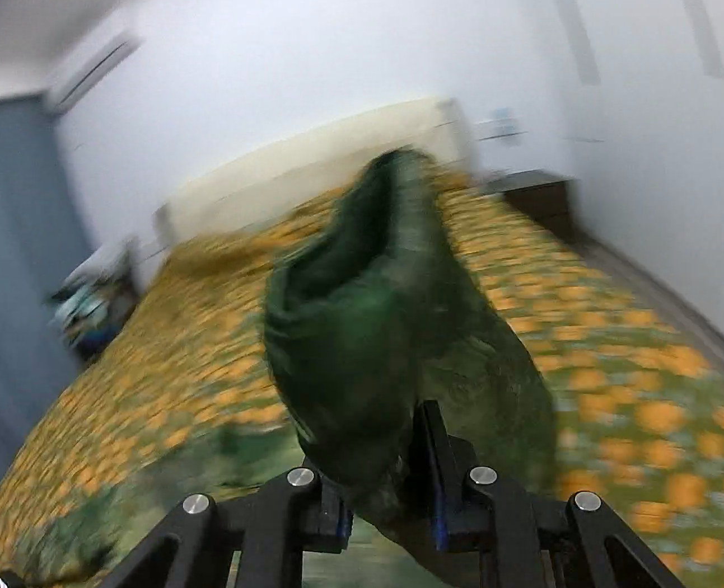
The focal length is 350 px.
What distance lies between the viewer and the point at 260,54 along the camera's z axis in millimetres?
1565

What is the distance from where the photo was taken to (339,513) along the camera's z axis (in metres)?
0.065

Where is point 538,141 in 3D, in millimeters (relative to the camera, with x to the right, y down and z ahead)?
(1018, -927, 1706)

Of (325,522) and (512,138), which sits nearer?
(325,522)

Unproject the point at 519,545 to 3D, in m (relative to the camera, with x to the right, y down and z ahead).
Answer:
(0.028, 0.045, 0.045)

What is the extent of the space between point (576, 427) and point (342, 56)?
6.409ft

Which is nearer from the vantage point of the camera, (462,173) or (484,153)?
(462,173)

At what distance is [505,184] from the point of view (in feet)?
5.223

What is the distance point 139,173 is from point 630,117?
107.91 inches

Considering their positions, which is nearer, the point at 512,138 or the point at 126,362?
the point at 126,362

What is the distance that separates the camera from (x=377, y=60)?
1575 millimetres

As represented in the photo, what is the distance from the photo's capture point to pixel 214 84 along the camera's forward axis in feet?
5.356

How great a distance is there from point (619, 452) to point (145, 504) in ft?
2.157

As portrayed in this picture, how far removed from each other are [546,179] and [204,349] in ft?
5.523

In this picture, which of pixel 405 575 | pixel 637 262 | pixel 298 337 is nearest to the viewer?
pixel 298 337

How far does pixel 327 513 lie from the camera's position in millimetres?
65

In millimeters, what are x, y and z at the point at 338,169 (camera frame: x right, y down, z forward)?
(-120, -610, 1620)

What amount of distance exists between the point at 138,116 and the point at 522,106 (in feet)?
7.782

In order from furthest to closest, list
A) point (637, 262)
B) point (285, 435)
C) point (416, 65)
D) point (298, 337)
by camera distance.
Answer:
point (416, 65) > point (637, 262) > point (285, 435) > point (298, 337)

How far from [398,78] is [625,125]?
1.172m

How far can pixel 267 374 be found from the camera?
2.263 feet

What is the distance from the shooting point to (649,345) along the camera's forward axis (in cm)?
36.3

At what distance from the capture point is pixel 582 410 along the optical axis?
0.356 m
